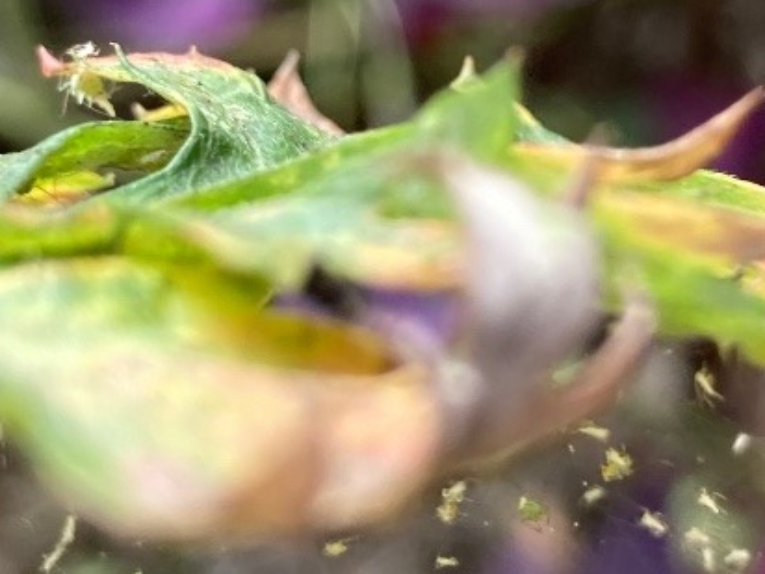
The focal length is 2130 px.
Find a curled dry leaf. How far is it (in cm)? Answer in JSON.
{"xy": [528, 320], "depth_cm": 9.7}
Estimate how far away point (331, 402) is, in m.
0.100
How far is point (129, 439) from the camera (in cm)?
9.9
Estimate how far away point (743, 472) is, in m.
0.144
